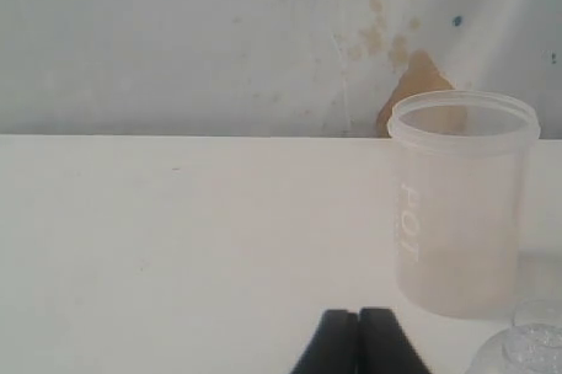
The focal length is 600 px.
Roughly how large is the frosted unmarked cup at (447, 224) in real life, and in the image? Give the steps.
Actual size ~ 15.6 cm
Edges: (433, 312), (470, 92)
Apparent size = sqrt((470 - 433)**2 + (312 - 92)**2) = 223 px
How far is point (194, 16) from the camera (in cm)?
68.1
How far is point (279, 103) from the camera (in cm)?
72.6
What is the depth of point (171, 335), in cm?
40.7
